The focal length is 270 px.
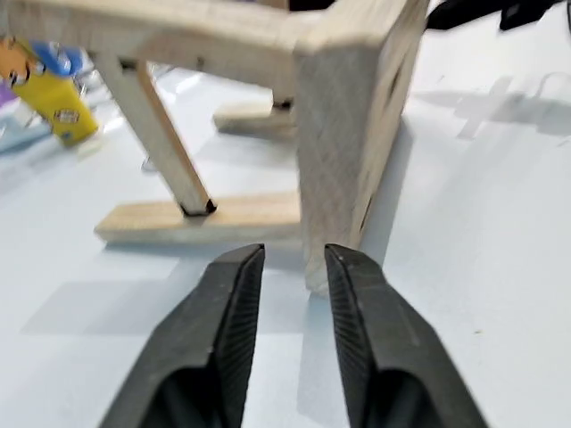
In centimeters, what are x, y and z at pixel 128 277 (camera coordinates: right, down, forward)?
(-13.1, 3.6, 21.8)

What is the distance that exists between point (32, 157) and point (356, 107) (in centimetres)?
59.8

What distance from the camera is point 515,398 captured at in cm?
12.1

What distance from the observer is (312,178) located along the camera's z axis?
11.0 centimetres

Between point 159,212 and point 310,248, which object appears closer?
point 310,248

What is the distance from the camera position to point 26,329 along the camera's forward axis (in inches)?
8.05

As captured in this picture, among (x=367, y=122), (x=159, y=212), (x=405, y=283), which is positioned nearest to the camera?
(x=367, y=122)

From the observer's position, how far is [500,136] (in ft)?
0.789

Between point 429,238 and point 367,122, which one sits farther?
point 429,238

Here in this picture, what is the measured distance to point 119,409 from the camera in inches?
1.79

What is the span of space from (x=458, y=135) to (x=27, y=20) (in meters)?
0.309

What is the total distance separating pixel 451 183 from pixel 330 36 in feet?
0.604

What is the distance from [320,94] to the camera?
0.276 feet

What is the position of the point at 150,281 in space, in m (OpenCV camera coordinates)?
(-0.109, 0.038, 0.210)

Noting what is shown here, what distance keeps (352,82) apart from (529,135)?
0.245 m

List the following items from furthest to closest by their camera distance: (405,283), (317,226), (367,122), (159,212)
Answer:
(159,212)
(405,283)
(317,226)
(367,122)

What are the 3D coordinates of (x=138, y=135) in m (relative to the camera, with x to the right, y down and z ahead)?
(-0.096, -0.062, 0.171)

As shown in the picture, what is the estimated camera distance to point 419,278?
0.550 ft

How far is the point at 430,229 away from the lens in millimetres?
190

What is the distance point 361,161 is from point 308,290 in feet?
0.325

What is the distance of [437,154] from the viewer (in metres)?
0.242

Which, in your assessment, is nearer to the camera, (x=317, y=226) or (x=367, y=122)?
(x=367, y=122)

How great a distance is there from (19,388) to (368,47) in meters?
0.269
